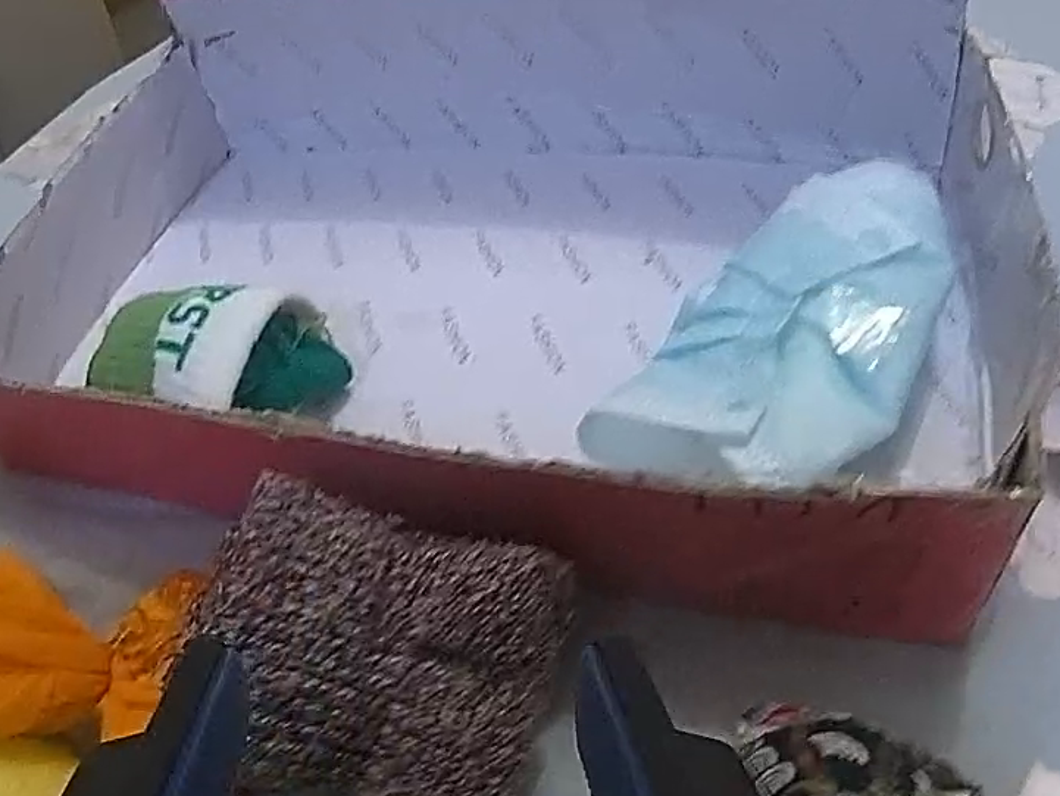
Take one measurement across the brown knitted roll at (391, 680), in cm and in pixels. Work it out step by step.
Physical size ≈ 6.2 cm
Opposite edges: (192, 619), (538, 726)
Apparent size = √((538 - 192)² + (726 - 619)²) = 362 px
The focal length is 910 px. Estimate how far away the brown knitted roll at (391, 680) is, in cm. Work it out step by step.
Depth = focal length × physical size / apparent size = 910 × 6.2 / 362 = 15.6 cm
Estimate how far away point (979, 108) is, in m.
0.20
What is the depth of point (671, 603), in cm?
18.5
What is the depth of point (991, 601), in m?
0.17
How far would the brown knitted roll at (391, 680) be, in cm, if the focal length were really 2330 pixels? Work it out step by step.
Depth = focal length × physical size / apparent size = 2330 × 6.2 / 362 = 39.9 cm
